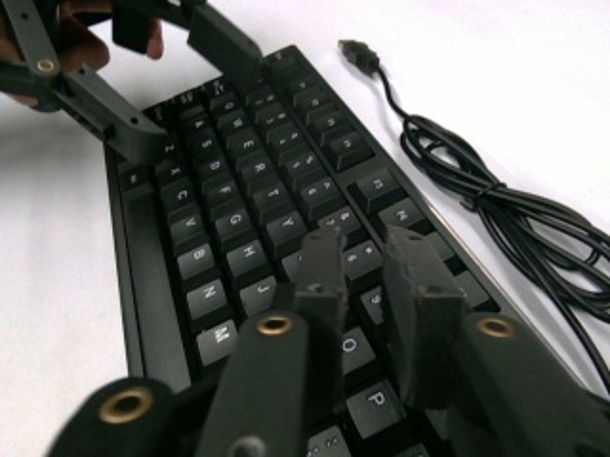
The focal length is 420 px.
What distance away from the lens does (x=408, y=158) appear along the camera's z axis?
8.00 inches

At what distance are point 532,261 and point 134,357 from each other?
0.491 ft

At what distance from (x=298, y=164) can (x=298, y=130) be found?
0.082ft

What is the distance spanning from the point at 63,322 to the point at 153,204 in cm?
6.5

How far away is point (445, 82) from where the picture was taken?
235 millimetres

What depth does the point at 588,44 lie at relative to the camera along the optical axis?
23.0 centimetres

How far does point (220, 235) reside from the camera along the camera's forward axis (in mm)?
173

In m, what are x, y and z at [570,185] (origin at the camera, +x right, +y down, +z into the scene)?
(0.116, -0.019, 0.175)

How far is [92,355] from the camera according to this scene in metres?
0.173

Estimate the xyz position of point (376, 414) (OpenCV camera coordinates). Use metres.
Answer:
(0.021, 0.053, 0.118)

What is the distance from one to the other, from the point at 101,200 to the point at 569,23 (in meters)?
0.295

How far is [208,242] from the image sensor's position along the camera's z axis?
173 millimetres

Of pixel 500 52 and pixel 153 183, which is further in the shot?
pixel 500 52

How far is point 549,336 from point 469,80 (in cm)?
15.3

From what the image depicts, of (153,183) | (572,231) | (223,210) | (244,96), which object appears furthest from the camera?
(244,96)

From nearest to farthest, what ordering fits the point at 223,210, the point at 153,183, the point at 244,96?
the point at 223,210, the point at 153,183, the point at 244,96

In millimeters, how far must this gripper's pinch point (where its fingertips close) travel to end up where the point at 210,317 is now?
66

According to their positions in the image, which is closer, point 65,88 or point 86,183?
point 65,88

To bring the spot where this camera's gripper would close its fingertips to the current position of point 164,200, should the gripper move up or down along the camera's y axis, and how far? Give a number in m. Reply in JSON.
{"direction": "up", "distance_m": 0.019}

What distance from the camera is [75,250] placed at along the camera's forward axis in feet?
0.697

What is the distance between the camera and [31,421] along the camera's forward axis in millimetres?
161

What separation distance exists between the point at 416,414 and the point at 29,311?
178 millimetres

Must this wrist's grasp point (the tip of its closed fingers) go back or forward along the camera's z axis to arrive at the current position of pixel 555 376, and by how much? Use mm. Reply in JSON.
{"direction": "back", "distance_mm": 57}

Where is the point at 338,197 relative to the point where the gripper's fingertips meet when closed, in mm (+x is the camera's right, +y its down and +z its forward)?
(1, -19, 58)

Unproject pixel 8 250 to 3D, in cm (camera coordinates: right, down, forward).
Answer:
(-15.6, 1.2, 22.3)

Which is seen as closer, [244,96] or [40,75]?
[40,75]

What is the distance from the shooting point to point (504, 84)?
0.734 ft
